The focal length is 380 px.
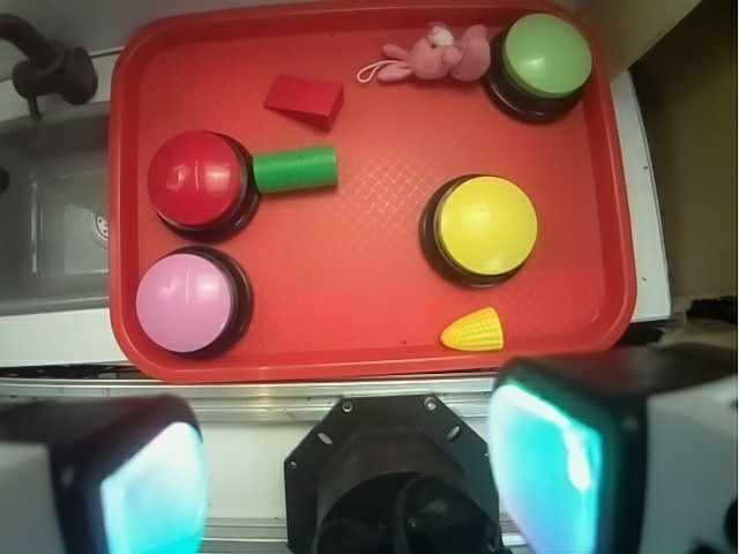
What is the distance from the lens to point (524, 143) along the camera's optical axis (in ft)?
0.995

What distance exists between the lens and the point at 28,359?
0.304m

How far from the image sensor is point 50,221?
34.7cm

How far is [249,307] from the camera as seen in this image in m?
0.292

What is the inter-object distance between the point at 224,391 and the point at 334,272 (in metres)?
0.124

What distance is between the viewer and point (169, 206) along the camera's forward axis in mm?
271

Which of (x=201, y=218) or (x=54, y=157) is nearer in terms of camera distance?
(x=201, y=218)

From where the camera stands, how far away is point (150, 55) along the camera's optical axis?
307 mm

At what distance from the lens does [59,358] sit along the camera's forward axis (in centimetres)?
30.5

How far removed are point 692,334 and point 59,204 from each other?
57.0 cm

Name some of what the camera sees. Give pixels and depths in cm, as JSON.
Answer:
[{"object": "red button", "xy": [198, 180], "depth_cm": 26.9}, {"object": "green button", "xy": [538, 57], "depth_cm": 27.6}, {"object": "red wedge", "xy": [305, 99], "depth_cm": 28.8}, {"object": "green cylinder", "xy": [296, 167], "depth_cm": 27.6}, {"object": "yellow button", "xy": [482, 226], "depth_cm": 26.6}, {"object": "pink plush toy", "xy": [431, 54], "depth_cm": 28.0}]

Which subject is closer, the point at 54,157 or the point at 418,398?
the point at 418,398

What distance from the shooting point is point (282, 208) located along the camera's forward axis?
11.82 inches

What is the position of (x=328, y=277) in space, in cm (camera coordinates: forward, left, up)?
(29.7, 1.7, 0.4)

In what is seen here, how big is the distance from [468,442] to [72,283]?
0.364 meters

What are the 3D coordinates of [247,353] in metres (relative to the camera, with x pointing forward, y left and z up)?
(0.296, 0.080, -0.056)

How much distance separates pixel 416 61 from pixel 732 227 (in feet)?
0.862
